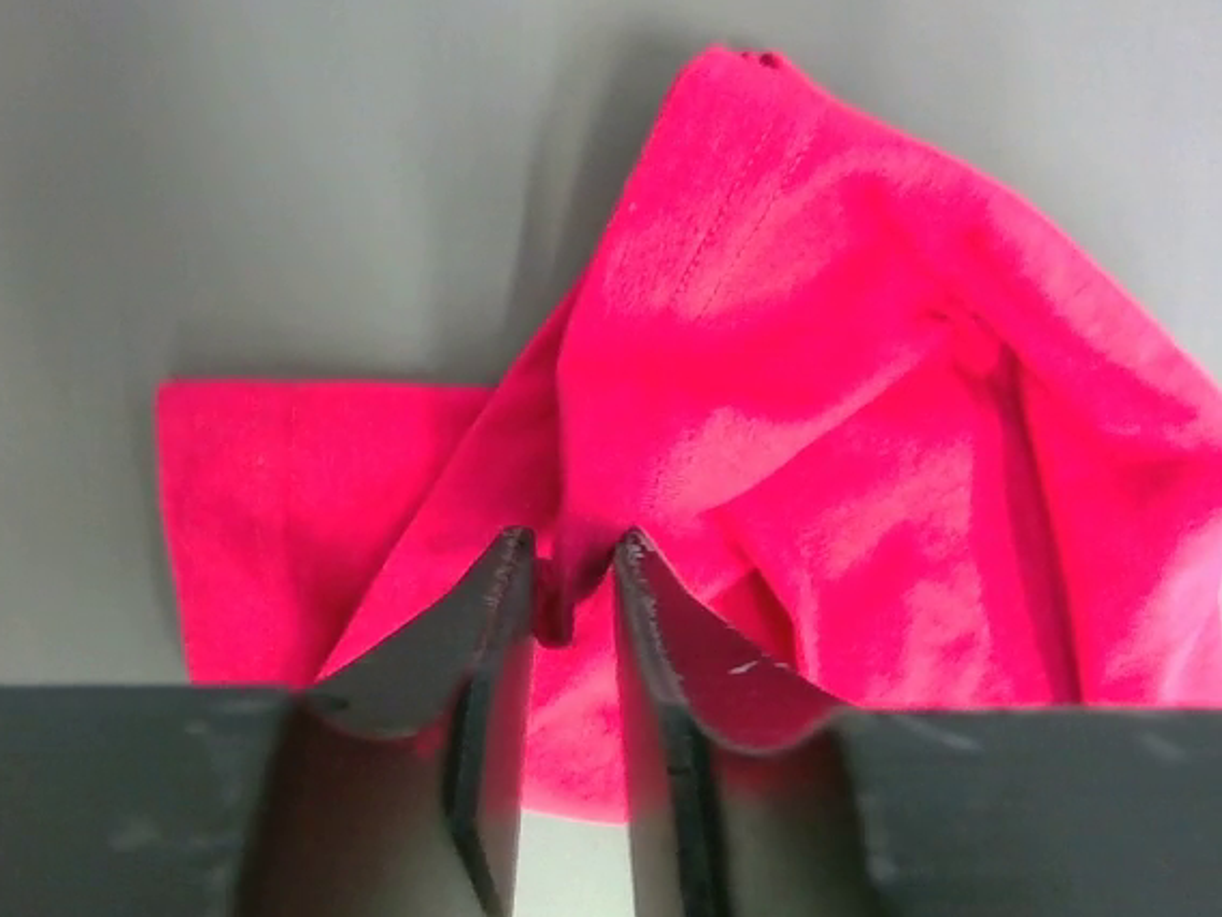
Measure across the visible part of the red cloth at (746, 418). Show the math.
Physical size ~ 18.6 cm
Opposite edges: (165, 526), (1168, 340)
Apparent size = sqrt((1168 - 165)**2 + (526 - 340)**2) = 1020 px
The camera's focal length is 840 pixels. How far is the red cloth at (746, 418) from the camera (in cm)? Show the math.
Distance = focal length * physical size / apparent size = 840 * 18.6 / 1020 = 15.3 cm
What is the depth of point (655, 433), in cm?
14.4
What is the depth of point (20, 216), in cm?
13.2
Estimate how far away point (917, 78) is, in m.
0.167
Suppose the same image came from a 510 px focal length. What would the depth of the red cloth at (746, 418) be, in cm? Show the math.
Distance = focal length * physical size / apparent size = 510 * 18.6 / 1020 = 9.3 cm
